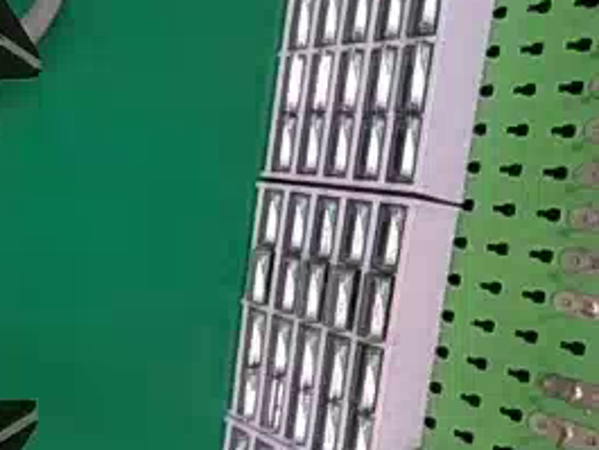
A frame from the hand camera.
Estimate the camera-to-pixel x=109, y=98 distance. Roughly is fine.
19in.

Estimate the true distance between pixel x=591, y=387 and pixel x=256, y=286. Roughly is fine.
16in.

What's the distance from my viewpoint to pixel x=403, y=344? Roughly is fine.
23in.

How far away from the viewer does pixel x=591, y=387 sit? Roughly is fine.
22in.

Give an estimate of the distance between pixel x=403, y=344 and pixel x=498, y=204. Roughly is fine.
9in.

